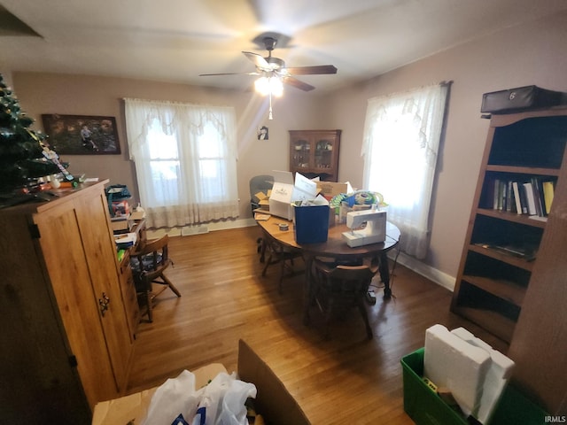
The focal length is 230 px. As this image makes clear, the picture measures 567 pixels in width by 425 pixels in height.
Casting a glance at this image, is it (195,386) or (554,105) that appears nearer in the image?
(195,386)

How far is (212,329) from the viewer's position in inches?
78.7

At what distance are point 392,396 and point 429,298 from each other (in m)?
1.26

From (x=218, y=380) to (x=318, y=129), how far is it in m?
4.23

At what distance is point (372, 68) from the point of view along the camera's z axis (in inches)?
115

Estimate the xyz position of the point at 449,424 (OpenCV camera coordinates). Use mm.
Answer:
(812, 1037, 1146)

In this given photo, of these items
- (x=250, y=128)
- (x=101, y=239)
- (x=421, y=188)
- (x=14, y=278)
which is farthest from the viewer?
(x=250, y=128)

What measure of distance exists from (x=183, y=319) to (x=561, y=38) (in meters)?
3.64

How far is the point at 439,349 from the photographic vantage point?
1181mm

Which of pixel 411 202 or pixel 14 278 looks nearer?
pixel 14 278

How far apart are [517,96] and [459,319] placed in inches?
71.8

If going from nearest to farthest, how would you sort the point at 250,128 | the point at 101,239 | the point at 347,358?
the point at 101,239
the point at 347,358
the point at 250,128

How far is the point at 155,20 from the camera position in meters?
1.77

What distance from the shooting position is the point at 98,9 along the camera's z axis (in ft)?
5.29

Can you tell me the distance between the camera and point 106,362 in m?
1.26

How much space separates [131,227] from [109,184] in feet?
6.23

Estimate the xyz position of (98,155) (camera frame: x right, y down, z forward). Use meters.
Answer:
(-2.67, -0.82, 3.38)

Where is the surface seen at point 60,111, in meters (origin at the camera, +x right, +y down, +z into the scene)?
(-2.95, -1.34, 3.11)

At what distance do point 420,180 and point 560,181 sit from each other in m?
1.73

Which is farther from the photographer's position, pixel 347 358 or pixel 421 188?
pixel 421 188

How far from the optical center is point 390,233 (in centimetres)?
210

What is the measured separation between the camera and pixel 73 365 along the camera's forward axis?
3.14 feet

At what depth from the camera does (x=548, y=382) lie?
1.06 meters
